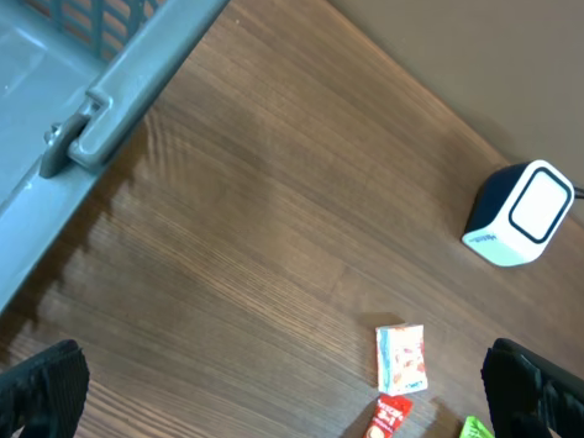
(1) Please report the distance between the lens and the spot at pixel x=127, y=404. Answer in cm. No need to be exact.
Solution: 36
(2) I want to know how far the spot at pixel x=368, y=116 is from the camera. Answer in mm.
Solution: 512
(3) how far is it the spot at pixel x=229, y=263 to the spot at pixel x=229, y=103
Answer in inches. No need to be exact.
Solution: 7
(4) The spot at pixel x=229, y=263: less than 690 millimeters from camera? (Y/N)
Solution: Y
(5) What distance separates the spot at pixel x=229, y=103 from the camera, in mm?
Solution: 440
